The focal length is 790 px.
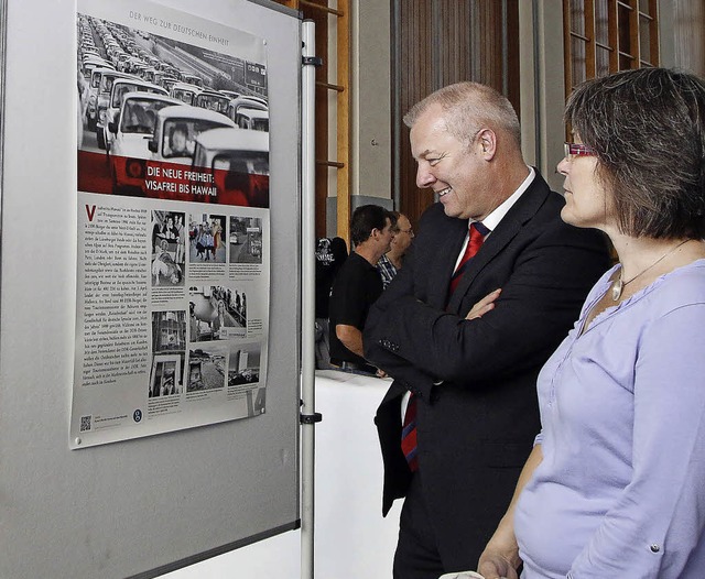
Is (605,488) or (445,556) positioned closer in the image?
(605,488)

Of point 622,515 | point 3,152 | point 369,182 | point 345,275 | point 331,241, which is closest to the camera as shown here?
point 622,515

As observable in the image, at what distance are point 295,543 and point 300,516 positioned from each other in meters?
0.76

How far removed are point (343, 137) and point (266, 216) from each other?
4.73m

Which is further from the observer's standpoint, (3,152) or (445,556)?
(445,556)

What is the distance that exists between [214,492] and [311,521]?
0.34 meters

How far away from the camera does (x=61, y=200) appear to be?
152 centimetres

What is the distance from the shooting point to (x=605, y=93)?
4.00 feet

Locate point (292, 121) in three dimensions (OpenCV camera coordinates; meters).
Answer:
(-0.16, -0.44, 2.04)

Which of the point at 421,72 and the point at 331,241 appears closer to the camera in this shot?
the point at 331,241

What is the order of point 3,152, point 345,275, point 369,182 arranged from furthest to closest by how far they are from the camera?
point 369,182, point 345,275, point 3,152

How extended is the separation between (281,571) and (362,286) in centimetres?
175

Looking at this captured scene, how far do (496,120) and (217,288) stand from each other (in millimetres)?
795

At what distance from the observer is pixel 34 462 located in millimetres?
1508

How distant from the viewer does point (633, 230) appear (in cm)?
120

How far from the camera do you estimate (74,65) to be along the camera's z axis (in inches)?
61.0

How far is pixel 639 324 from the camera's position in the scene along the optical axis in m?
1.11

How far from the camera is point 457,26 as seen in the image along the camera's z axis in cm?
779

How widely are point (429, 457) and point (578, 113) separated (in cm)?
92

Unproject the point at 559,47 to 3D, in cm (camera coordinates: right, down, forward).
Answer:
(226, -265, 862)

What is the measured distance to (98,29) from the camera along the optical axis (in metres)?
1.60

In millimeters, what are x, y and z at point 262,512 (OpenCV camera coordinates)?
(-227, 565, 1991)

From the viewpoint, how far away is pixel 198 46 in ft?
5.91
